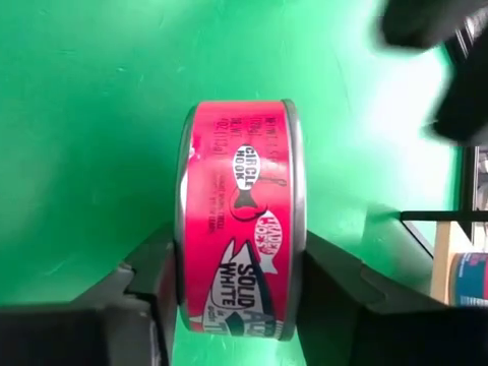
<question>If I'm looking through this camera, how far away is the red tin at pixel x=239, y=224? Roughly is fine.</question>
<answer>8cm</answer>
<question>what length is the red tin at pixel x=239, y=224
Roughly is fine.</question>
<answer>7cm</answer>
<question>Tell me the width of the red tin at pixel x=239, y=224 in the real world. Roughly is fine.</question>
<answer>3cm</answer>
